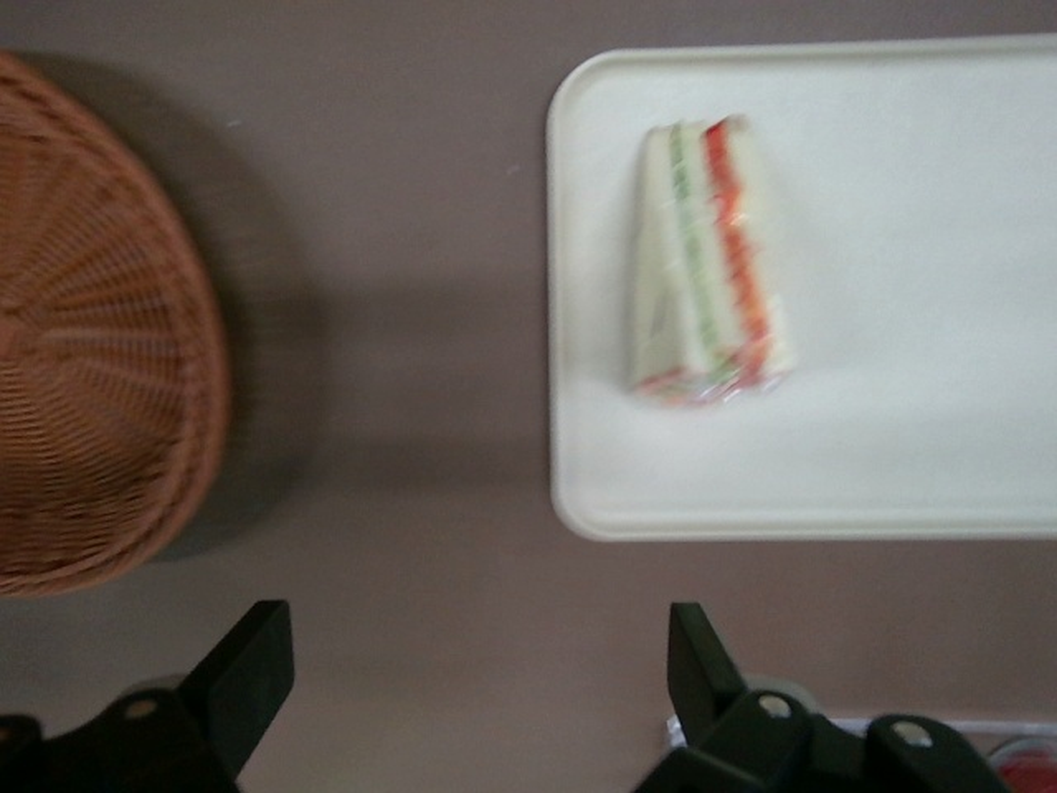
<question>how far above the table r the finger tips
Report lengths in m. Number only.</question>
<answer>0.212</answer>
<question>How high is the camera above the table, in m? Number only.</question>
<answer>0.351</answer>
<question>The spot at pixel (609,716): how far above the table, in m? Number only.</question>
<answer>0.000</answer>
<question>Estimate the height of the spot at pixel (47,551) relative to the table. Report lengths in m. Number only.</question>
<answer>0.034</answer>
